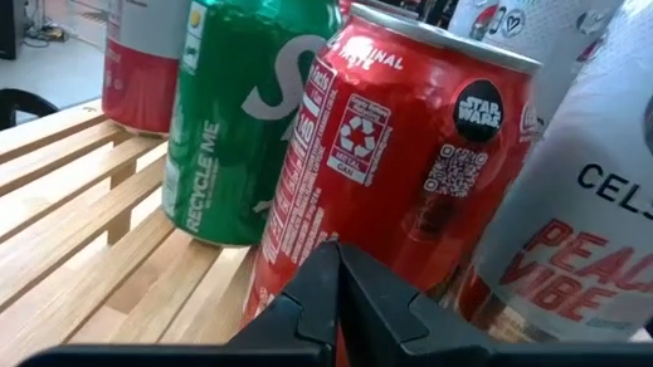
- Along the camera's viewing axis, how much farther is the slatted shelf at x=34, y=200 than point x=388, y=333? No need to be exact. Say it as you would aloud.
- twelve centimetres
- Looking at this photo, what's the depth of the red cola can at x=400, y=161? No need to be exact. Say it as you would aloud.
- eleven centimetres
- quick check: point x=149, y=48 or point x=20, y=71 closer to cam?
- point x=149, y=48
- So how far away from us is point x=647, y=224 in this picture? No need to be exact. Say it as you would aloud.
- eleven centimetres
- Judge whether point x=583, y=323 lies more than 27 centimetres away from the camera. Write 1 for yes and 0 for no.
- 0
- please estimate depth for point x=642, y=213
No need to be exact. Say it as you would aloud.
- eleven centimetres
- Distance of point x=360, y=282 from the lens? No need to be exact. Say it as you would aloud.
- eight centimetres
